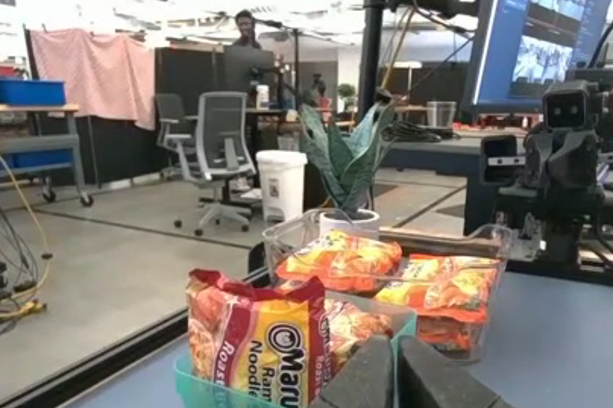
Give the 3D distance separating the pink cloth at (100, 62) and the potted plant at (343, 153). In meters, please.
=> 5.501 meters
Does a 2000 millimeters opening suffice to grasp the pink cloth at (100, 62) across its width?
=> Yes.
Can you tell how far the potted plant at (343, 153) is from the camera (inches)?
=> 28.1 inches, roughly.
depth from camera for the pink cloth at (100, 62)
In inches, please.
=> Maybe 201.6 inches.
